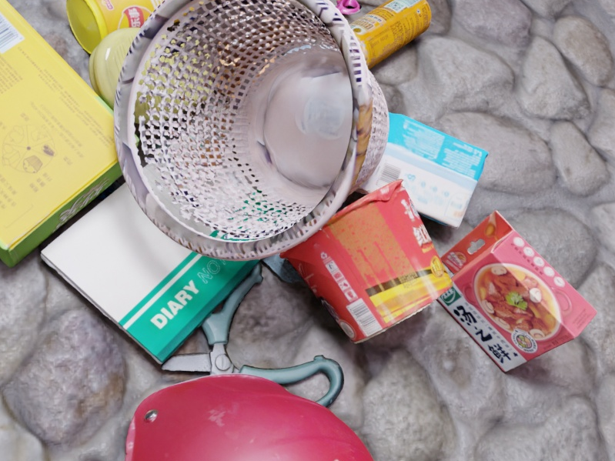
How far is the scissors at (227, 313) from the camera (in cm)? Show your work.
Edge pixels: (162, 363), (334, 401)
Real span parallel to the image plane ≈ 16.2 cm
Apparent span = √((334 − 162)² + (401 − 363)²) = 176 px
Focal length ≈ 710 px
Depth = focal length × real span ÷ apparent span = 710 × 16.2 ÷ 176 = 65.4 cm
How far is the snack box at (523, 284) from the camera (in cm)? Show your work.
Edge pixels: (458, 242), (557, 347)
Real span parallel to the image plane ≈ 13.9 cm
Apparent span = √((557 − 458)² + (347 − 242)²) = 144 px
Depth = focal length × real span ÷ apparent span = 710 × 13.9 ÷ 144 = 68.5 cm
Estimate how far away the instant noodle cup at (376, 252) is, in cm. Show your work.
Edge pixels: (313, 293), (425, 226)
Real span parallel to the image plane ≈ 12.2 cm
Apparent span = √((425 − 313)² + (293 − 226)²) = 131 px
Depth = focal length × real span ÷ apparent span = 710 × 12.2 ÷ 131 = 66.1 cm
